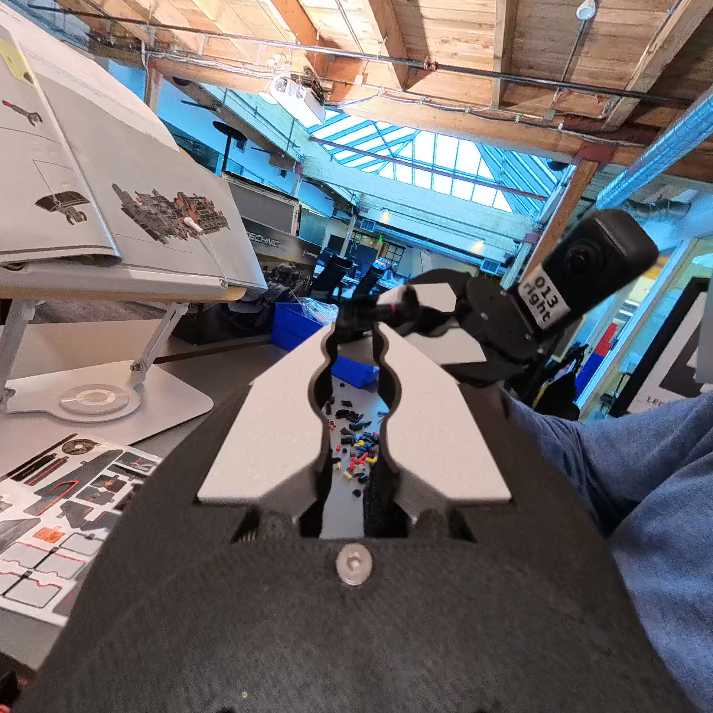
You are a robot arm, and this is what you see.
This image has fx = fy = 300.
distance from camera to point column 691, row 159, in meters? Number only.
2.876

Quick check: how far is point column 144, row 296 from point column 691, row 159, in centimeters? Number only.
466.5

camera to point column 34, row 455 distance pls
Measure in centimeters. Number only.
27.0

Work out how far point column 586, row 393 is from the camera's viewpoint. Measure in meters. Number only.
3.751

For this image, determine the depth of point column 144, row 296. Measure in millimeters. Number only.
306

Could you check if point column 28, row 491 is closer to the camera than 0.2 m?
no

